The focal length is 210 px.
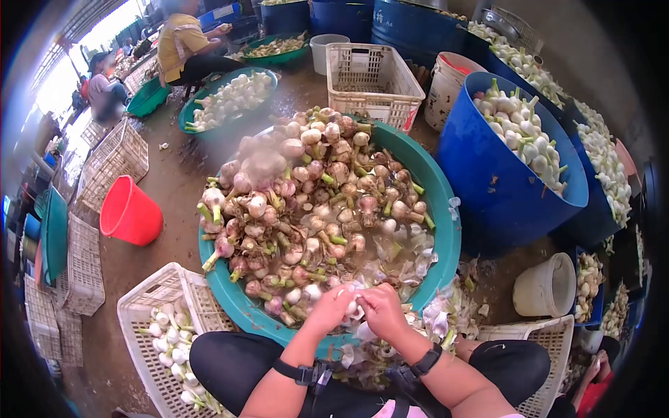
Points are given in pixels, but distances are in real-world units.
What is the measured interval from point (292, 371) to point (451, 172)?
66.5 cm

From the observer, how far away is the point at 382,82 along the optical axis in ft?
3.596

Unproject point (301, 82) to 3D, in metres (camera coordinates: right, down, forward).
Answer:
(-0.181, -0.794, 1.131)

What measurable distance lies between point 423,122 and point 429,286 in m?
0.884

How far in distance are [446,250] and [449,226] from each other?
0.068m

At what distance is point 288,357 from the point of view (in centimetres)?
28.6

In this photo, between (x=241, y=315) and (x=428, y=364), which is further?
(x=241, y=315)

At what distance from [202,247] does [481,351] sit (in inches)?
30.83

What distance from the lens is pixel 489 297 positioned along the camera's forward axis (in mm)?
624

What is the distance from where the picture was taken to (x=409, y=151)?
0.663 m

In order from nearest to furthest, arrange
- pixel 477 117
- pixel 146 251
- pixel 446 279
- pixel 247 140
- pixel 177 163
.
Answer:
pixel 477 117 < pixel 446 279 < pixel 247 140 < pixel 146 251 < pixel 177 163

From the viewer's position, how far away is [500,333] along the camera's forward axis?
1.376ft

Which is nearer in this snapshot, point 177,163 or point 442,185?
point 442,185

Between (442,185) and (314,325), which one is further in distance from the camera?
(442,185)

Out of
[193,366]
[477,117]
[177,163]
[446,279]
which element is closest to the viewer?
[193,366]

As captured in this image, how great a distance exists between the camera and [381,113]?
0.766 meters

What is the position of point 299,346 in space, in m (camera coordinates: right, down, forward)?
(-0.051, 0.216, 0.290)

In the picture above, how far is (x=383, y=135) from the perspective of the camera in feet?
2.307

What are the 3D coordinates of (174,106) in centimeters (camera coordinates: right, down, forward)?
(-134.0, -90.2, 129.8)

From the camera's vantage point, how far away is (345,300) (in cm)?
35.6

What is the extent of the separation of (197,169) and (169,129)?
57.7cm

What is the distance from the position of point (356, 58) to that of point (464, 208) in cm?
95.6

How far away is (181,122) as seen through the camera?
813mm
